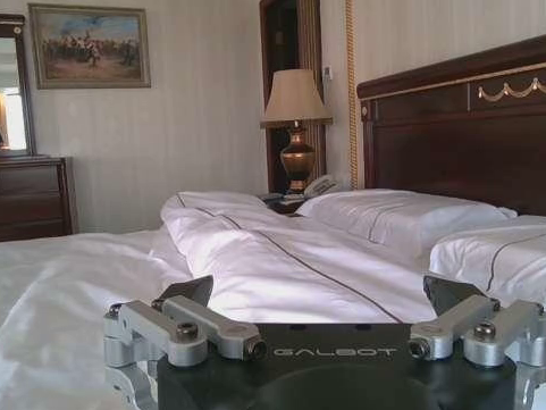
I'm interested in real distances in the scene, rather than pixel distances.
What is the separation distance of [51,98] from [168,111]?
842mm

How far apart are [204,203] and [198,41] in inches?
97.43

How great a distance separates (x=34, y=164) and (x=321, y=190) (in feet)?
6.223

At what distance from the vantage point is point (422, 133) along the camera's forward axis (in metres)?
1.806

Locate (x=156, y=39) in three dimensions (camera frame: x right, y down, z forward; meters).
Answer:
(-0.923, -1.315, 3.505)

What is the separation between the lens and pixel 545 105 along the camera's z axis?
124.6 cm

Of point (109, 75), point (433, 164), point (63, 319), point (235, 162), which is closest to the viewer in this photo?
point (63, 319)

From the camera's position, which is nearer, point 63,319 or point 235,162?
point 63,319

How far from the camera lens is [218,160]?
3.784 meters

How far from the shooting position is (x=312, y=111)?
2487 mm

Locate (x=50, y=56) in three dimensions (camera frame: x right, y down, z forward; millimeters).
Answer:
(-1626, -1092, 3278)

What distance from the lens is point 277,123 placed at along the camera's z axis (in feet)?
8.397

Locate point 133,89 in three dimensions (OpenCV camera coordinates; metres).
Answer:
(-1.091, -0.911, 3.501)

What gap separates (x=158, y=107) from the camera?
11.737 feet

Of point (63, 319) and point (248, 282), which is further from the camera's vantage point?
point (63, 319)

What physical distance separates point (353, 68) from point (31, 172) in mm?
2133

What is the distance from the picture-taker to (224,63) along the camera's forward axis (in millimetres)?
3699

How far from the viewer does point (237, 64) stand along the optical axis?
147.02 inches

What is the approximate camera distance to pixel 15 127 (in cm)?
325.4

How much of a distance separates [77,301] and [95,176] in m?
2.784

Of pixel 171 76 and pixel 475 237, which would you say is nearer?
pixel 475 237

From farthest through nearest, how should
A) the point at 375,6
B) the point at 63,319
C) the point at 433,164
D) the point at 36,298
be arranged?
1. the point at 375,6
2. the point at 433,164
3. the point at 36,298
4. the point at 63,319

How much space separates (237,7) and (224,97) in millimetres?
764
